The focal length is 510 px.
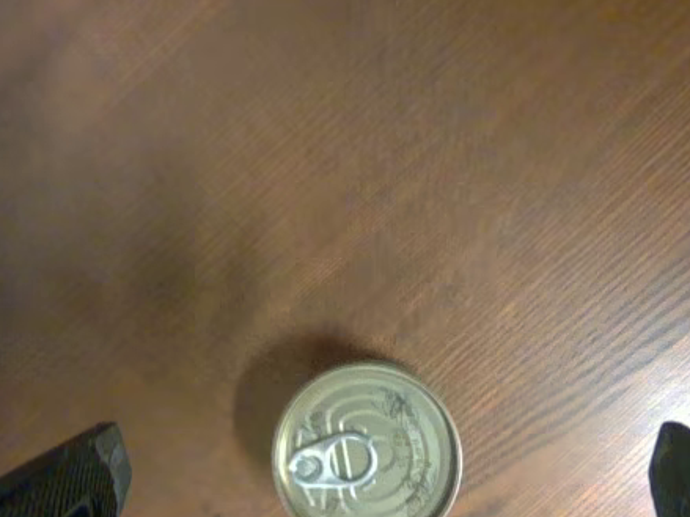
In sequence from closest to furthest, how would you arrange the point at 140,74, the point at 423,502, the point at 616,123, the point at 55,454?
1. the point at 55,454
2. the point at 423,502
3. the point at 616,123
4. the point at 140,74

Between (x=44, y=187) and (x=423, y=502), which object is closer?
(x=423, y=502)

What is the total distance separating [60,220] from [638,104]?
0.965 ft

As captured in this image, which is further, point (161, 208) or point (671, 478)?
point (161, 208)

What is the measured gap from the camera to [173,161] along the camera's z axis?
26.5 centimetres

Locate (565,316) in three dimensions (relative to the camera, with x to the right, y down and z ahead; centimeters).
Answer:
(10.4, 2.8, 23.2)

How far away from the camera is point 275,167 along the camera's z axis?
0.26m

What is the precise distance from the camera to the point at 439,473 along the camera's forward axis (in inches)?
7.97

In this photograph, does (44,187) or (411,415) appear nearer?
(411,415)

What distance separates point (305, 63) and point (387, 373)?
0.524 feet

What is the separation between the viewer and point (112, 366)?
25.8 cm

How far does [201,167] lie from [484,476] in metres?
0.20

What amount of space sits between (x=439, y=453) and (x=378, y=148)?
0.14 meters

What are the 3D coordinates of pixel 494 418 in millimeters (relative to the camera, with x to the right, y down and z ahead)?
(70, 75, 232)

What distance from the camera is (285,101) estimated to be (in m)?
0.26

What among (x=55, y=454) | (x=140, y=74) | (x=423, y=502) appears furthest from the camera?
(x=140, y=74)

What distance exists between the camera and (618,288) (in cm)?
23.0

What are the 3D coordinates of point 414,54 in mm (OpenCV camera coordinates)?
(35, -103, 255)

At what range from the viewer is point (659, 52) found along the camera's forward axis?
0.784 feet

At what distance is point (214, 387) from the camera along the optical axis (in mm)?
251

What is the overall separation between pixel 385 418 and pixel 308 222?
0.10 meters

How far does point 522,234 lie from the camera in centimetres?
23.9

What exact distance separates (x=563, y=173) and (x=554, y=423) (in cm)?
11.9
